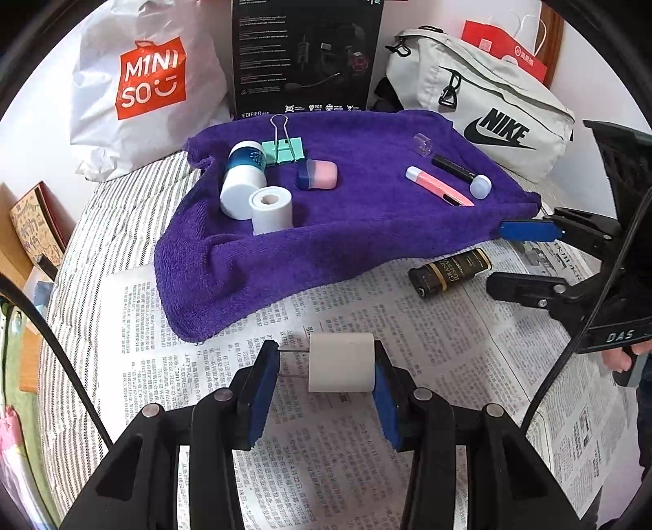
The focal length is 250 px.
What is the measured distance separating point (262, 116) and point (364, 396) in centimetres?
29.4

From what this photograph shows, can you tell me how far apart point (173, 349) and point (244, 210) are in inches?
4.29

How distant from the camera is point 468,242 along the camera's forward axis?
187 millimetres

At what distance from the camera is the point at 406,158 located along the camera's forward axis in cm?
26.2

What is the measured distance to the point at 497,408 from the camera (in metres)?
0.06

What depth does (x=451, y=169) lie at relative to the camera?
250 millimetres

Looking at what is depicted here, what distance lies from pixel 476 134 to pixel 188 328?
0.44 m

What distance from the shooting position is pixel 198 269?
119mm

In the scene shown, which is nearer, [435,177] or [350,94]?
[435,177]

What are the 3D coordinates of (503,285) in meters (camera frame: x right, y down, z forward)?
(0.107, 0.001, 0.120)

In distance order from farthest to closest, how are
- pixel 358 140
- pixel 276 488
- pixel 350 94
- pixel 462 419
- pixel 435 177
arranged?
pixel 350 94 > pixel 358 140 > pixel 435 177 > pixel 276 488 > pixel 462 419

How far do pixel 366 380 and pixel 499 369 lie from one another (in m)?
0.11

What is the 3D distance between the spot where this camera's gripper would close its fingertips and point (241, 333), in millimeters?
49

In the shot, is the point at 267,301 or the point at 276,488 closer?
the point at 276,488

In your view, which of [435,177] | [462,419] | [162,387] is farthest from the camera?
[435,177]

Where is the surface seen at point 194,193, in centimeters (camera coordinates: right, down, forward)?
(-8.5, -5.9, 14.3)

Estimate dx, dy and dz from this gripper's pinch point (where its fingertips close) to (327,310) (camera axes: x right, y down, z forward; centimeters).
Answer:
(0.4, -1.8, 2.3)

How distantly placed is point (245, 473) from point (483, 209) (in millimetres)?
242

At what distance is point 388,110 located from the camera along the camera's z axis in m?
0.36

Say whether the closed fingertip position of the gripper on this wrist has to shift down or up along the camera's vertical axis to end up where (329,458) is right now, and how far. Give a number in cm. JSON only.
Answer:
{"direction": "down", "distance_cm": 5.2}

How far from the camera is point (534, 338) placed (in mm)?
145

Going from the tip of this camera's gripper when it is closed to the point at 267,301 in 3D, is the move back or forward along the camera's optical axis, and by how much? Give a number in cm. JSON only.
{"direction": "forward", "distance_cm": 2.1}

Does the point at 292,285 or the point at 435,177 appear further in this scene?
the point at 435,177

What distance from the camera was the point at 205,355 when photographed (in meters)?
0.13

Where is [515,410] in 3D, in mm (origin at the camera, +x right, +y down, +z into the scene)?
(127, 83, 112)

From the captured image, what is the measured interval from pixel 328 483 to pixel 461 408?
0.07 metres

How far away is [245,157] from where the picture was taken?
177mm
